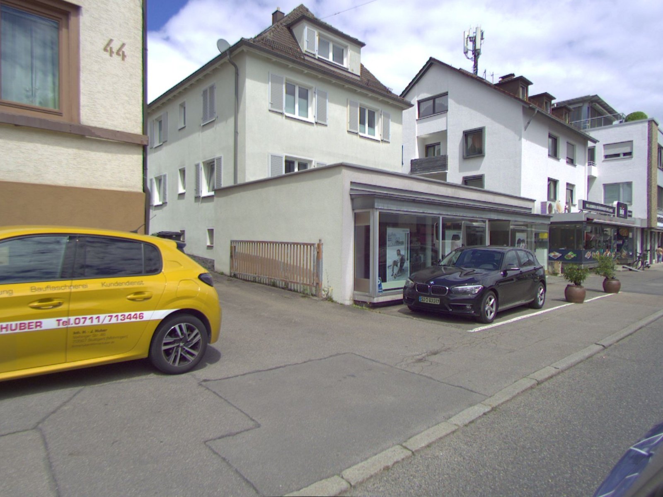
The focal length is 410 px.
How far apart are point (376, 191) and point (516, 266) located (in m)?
3.50

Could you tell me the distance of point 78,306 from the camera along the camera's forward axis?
11.6 feet

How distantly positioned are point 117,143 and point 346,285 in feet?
17.7

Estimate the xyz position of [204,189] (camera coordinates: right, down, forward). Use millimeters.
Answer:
(-5238, -2320, 16699)

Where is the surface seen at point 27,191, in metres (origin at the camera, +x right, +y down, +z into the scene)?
(-3.94, -0.71, 5.16)

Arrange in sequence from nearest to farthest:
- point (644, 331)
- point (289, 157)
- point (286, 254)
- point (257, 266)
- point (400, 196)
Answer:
point (644, 331) → point (400, 196) → point (286, 254) → point (257, 266) → point (289, 157)

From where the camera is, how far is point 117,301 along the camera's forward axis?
12.4ft

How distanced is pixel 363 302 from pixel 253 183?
4.93m

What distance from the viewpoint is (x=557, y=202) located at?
24203 millimetres

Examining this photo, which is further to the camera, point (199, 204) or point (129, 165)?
point (199, 204)

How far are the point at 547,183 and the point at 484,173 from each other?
410 cm

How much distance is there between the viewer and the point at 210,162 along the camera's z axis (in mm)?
16672

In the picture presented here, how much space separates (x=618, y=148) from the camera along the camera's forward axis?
33897mm

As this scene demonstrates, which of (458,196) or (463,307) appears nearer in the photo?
(463,307)

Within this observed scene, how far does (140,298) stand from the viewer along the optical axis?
3.94 m

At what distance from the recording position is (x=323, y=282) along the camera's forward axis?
9658 mm

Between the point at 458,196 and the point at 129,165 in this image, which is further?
the point at 458,196

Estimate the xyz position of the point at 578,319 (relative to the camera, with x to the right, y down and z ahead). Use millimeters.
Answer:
(4930, 1363, 8479)

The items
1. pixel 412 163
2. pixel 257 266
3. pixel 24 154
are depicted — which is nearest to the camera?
pixel 24 154

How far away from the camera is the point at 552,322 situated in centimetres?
811

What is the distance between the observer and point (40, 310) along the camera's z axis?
3.33 meters

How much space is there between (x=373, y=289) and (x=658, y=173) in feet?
112

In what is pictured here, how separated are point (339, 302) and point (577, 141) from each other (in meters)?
27.5
